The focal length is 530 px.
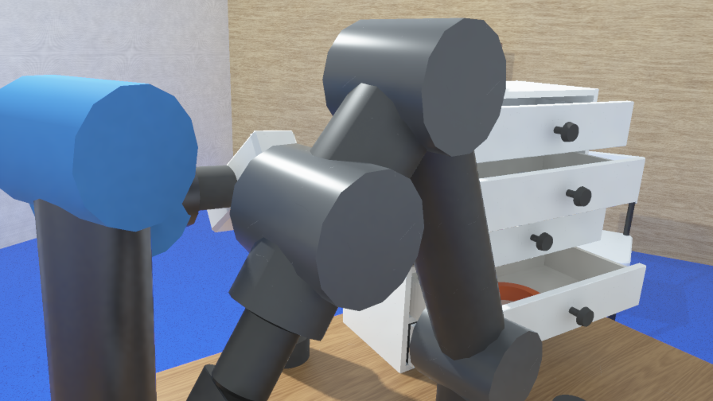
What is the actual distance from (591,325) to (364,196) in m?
0.812

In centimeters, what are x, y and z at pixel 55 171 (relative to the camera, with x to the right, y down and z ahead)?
(-18.5, -1.8, 32.4)

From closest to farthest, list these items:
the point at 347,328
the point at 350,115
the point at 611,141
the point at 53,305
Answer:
the point at 350,115, the point at 53,305, the point at 611,141, the point at 347,328

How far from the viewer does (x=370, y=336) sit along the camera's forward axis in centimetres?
86.5

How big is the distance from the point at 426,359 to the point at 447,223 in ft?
0.592

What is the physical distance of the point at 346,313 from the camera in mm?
928

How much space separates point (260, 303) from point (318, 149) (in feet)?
0.338

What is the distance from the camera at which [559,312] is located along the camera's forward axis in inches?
28.75

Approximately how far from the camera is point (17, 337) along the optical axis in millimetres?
2386

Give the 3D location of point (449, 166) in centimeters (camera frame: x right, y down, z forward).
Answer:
(6.7, -2.4, 37.9)

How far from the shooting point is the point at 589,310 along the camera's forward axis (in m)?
0.719

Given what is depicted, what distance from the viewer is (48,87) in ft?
1.167

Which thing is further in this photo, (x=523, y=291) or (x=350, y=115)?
(x=523, y=291)

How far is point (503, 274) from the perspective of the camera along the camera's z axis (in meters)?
0.927

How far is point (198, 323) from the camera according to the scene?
8.385 ft

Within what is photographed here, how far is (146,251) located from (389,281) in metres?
0.190

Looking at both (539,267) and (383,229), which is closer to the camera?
(383,229)

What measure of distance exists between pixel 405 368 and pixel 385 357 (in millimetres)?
40

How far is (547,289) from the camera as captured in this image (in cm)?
88.2

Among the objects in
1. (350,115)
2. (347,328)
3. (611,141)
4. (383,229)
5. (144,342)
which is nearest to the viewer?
(383,229)

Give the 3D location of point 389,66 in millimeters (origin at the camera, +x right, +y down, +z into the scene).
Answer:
(21, -85, 336)

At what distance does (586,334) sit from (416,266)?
614mm

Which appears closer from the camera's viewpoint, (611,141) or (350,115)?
(350,115)
